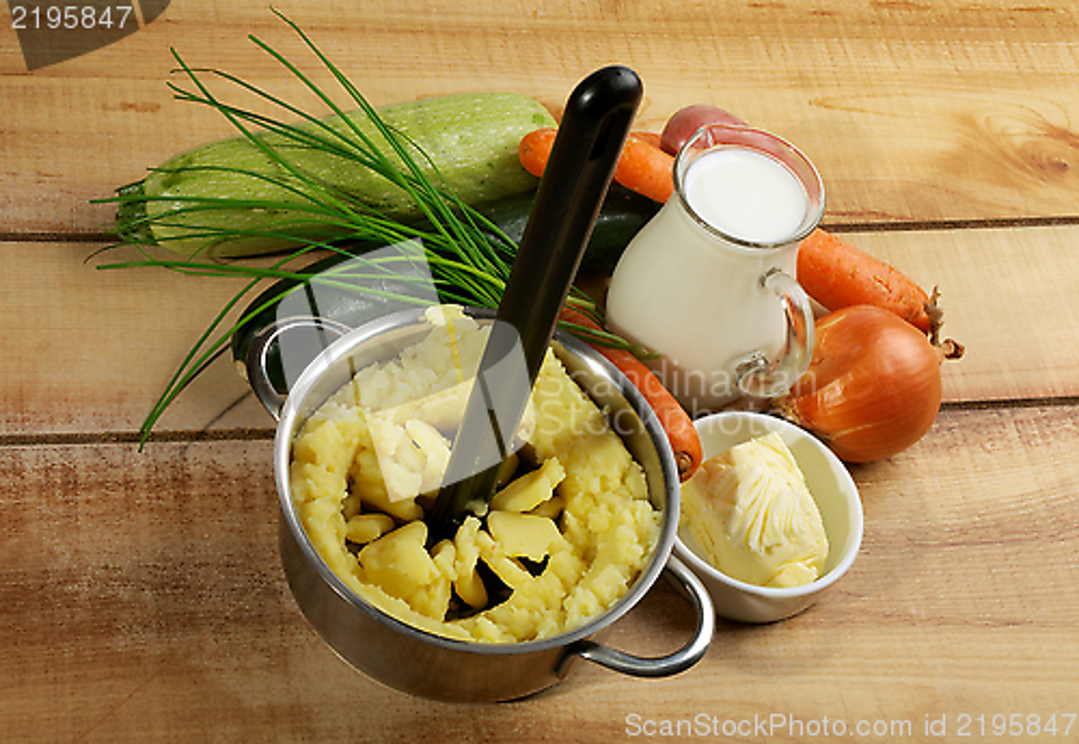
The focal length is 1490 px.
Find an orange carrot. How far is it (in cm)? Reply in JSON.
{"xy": [814, 255], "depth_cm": 79.6}
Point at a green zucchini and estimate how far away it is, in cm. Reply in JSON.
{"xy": [285, 197], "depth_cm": 78.1}
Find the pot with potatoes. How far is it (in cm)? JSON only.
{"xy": [503, 540], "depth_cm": 64.1}
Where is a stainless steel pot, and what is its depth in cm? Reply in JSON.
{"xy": [434, 652], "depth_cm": 59.3}
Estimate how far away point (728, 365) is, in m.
0.743
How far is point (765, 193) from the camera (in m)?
0.708
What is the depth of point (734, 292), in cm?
71.0
